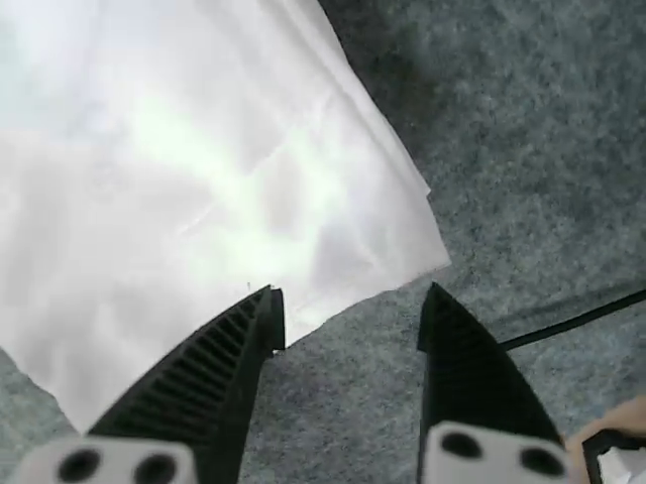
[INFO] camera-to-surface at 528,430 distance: 3.2 inches.
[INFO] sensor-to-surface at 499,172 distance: 6.2 inches.
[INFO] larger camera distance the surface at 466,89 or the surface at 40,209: The surface at 40,209.
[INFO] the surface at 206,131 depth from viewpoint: 6.1 inches.
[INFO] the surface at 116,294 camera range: 7.4 inches.
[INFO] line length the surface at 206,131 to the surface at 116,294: 3.2 inches.
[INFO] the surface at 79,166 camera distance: 6.4 inches.
